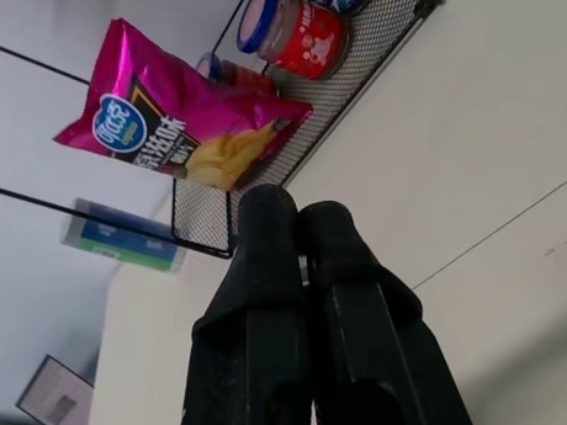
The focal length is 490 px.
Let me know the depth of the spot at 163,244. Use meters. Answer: 0.589 meters
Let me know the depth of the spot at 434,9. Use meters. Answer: 0.323 meters
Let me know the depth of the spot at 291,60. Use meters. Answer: 0.392 meters
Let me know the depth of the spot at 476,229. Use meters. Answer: 0.246 meters
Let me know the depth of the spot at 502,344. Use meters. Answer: 0.218 meters
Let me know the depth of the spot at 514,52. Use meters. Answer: 0.257 meters
